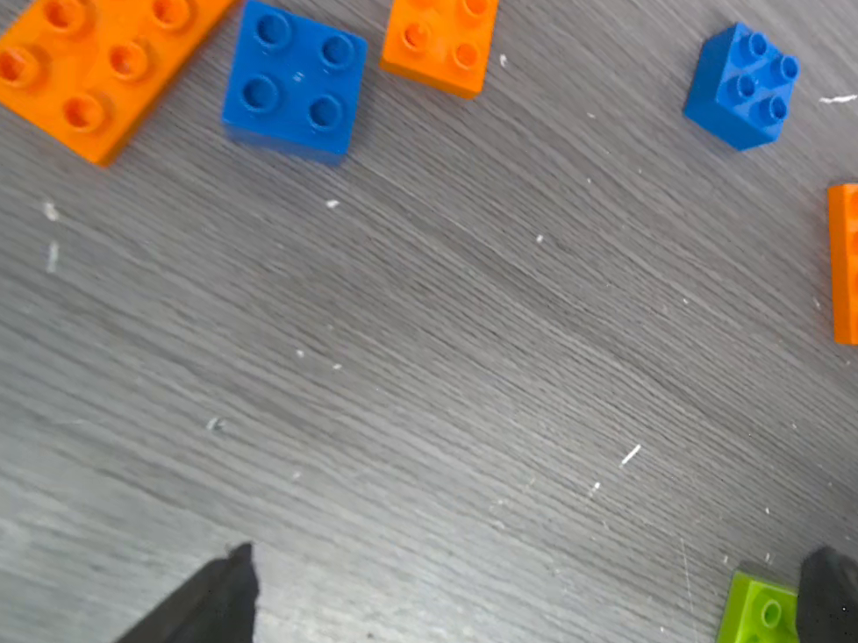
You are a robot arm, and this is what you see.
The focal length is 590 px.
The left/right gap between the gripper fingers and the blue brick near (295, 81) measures 0.06 m left.
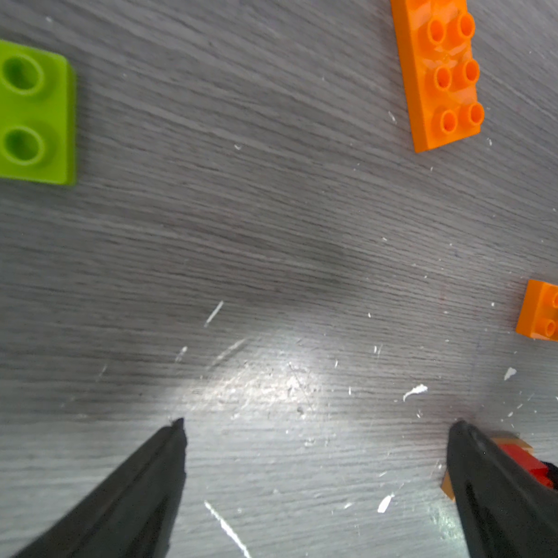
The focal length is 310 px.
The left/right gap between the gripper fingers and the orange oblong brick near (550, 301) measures 0.14 m right.
